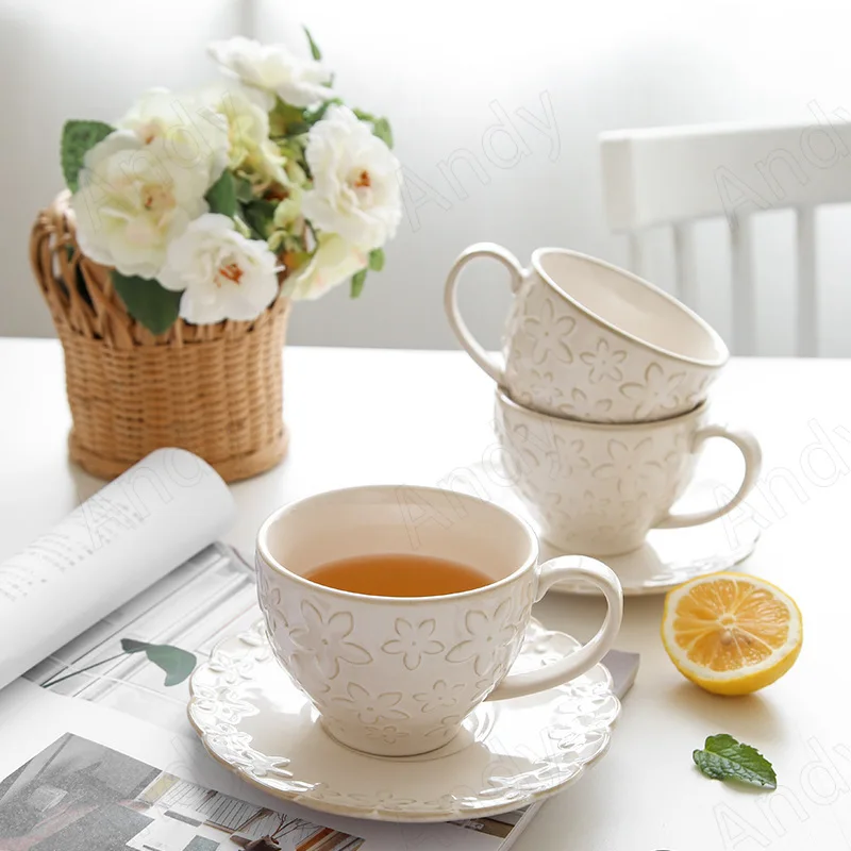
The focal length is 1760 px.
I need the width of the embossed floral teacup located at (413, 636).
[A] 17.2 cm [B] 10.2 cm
B
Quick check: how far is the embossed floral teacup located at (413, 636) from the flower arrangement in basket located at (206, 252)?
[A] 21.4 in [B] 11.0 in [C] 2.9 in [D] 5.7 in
B
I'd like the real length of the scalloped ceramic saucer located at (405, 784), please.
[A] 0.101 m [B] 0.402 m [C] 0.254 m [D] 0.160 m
D
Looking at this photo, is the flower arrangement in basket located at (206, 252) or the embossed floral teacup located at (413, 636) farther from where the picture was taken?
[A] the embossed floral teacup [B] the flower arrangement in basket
B
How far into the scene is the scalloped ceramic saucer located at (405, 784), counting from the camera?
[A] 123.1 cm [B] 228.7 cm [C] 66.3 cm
C
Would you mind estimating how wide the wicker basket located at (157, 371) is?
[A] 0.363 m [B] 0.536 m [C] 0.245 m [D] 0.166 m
D
